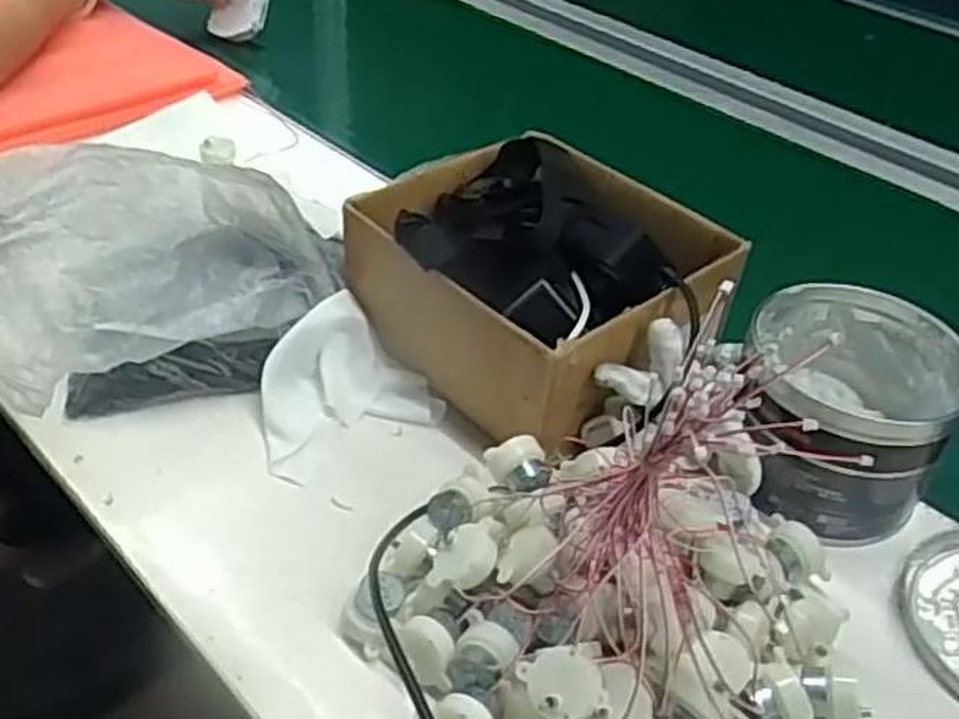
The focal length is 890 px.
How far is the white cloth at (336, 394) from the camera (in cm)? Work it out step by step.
Endpoints: (268, 471), (393, 362)
Actual span ≈ 10.8 cm
Span in pixels = √((393 − 268)² + (471 − 362)²) = 166 px
Distance from the camera = focal length × actual span / span in pixels = 890 × 10.8 / 166 = 57.9 cm
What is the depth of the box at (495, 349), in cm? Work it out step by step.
Endpoints: (351, 197), (583, 424)
Actual span ≈ 22.2 cm
Span in pixels = √((583 − 351)² + (424 − 197)²) = 325 px
Distance from the camera = focal length × actual span / span in pixels = 890 × 22.2 / 325 = 60.8 cm
